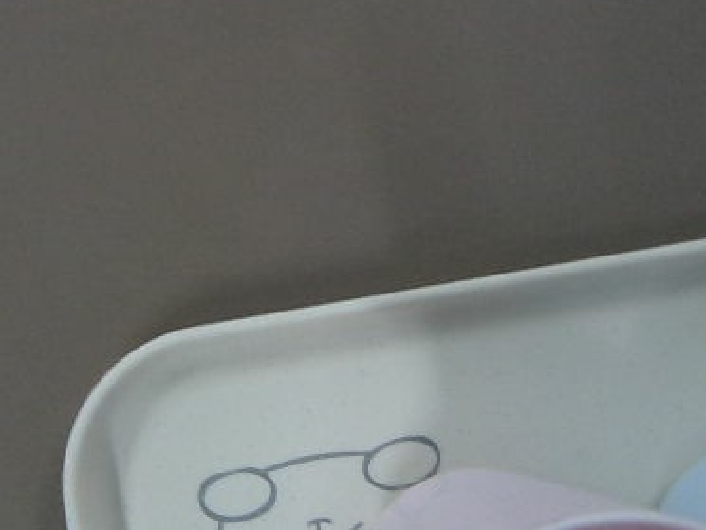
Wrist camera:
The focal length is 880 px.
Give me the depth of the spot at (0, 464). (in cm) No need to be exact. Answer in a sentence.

The spot at (0, 464) lies at roughly 22 cm from the camera.

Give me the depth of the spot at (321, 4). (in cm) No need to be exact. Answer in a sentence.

The spot at (321, 4) lies at roughly 24 cm from the camera.

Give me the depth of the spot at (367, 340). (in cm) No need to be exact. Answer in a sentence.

The spot at (367, 340) lies at roughly 24 cm from the camera.

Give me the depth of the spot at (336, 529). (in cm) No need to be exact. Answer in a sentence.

The spot at (336, 529) lies at roughly 24 cm from the camera.

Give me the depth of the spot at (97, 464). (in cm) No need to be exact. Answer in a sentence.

The spot at (97, 464) lies at roughly 23 cm from the camera.

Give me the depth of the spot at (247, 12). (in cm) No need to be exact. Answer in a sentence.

The spot at (247, 12) lies at roughly 24 cm from the camera.

